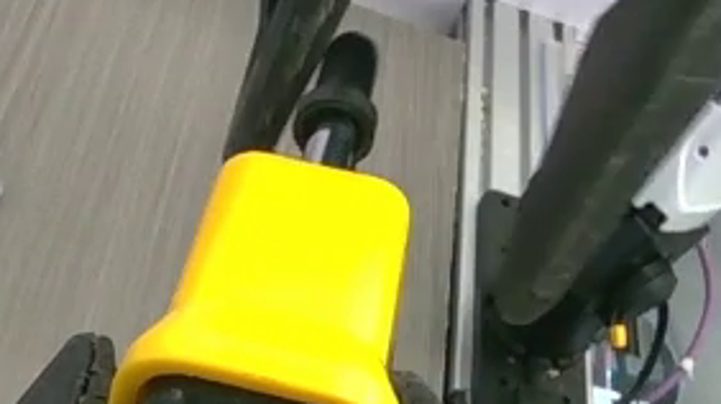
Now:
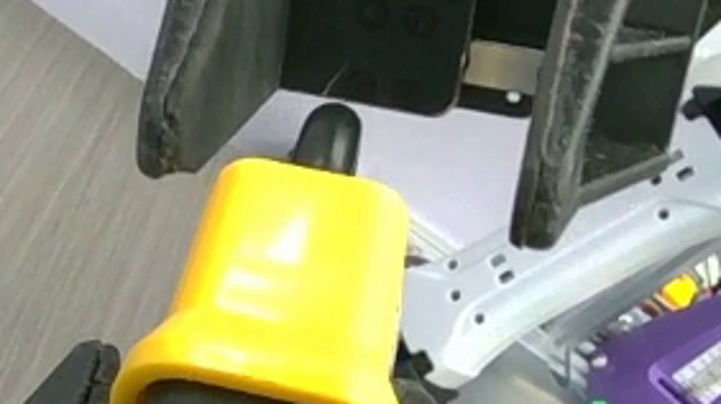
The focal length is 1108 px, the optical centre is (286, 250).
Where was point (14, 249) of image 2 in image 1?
[204, 194]
